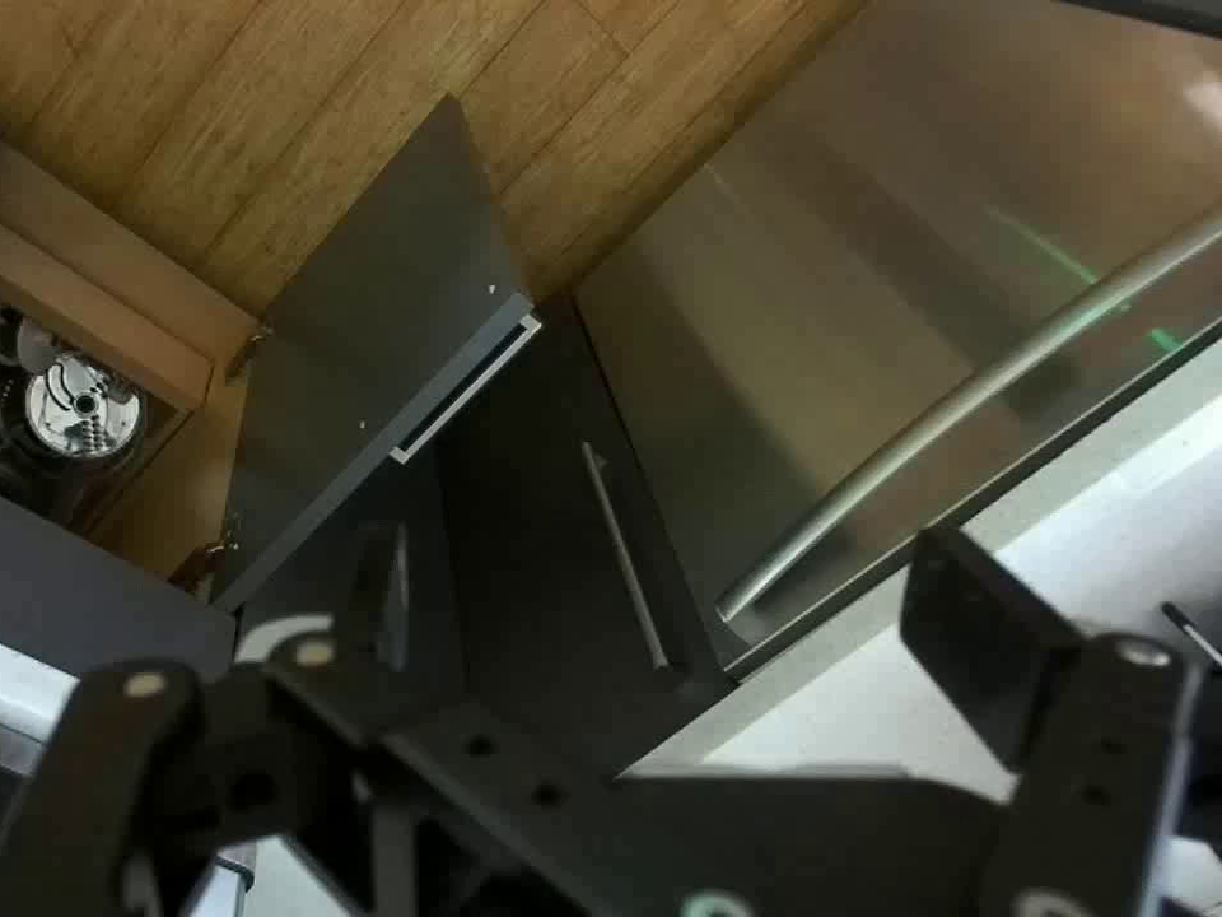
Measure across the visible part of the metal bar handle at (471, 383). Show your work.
Actual size ≈ 16.7 cm
Endpoints: (396, 460), (536, 318)
Apparent size = √((536 − 396)² + (460 − 318)²) = 199 px
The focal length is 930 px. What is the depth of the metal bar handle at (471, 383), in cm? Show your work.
Depth = focal length × actual size / apparent size = 930 × 16.7 / 199 = 78.0 cm
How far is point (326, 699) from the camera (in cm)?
10.6
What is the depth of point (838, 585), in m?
0.687
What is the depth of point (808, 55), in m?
1.333
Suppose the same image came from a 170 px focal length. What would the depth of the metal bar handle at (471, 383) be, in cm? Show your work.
Depth = focal length × actual size / apparent size = 170 × 16.7 / 199 = 14.3 cm
